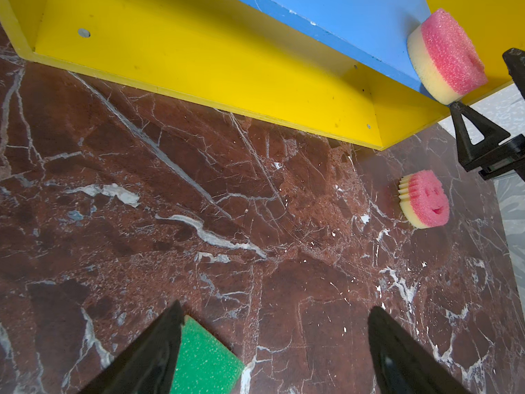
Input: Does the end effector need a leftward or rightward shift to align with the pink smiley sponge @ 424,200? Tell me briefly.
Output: Right, I think.
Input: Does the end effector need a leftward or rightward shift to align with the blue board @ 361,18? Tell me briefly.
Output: Right, I think.
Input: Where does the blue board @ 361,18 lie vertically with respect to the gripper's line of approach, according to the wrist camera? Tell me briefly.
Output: About 12.9 centimeters up.
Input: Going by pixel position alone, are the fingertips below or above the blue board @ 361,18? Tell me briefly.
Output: The fingertips appear below the blue board @ 361,18 in the frame.
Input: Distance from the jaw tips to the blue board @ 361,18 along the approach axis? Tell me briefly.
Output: Roughly 23.8 centimeters.
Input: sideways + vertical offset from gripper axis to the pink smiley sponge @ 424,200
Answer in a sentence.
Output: It's 27.4 centimeters right and 11.8 centimeters down.
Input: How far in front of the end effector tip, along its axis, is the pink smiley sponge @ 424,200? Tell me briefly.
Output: The pink smiley sponge @ 424,200: 29.8 centimeters.
